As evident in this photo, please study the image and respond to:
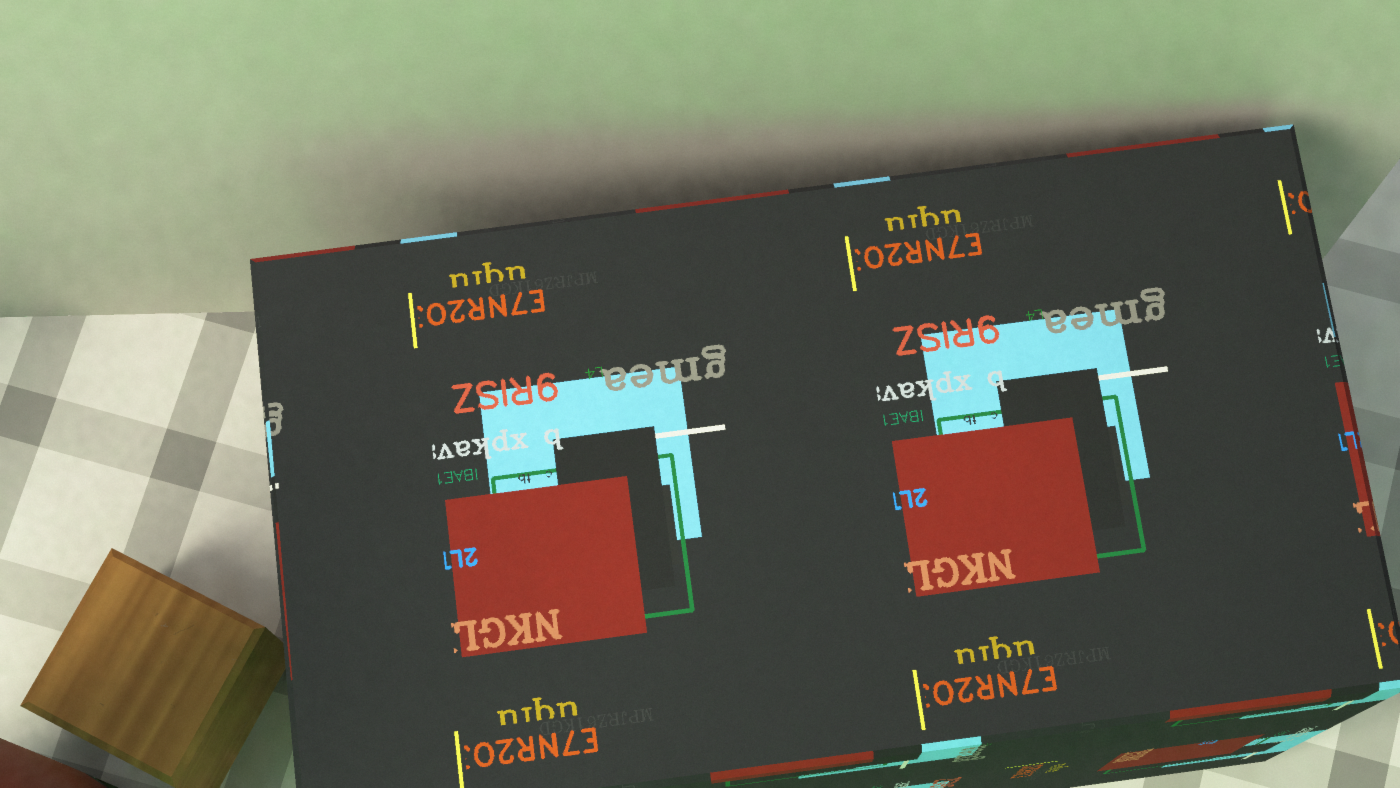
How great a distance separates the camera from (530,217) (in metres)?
0.326

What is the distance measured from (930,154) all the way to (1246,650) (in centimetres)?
7.7

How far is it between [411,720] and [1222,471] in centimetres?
9.8

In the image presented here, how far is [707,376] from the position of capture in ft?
0.919

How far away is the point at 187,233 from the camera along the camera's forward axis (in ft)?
1.081

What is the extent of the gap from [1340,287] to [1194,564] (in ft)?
0.347

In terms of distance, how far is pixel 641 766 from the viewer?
268 mm

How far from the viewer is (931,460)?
0.909ft

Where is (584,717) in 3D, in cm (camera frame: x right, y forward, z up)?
(-1.3, 27.0, -3.7)

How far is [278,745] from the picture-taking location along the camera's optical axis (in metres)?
0.348

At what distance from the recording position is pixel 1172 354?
0.280m

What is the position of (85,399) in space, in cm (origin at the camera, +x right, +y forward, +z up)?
(-9.3, 36.2, -0.1)

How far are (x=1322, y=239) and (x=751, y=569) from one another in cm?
11.6

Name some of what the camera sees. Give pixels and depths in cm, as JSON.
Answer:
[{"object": "cube", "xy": [158, 675], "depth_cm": 32.6}]

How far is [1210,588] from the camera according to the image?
27.3 cm
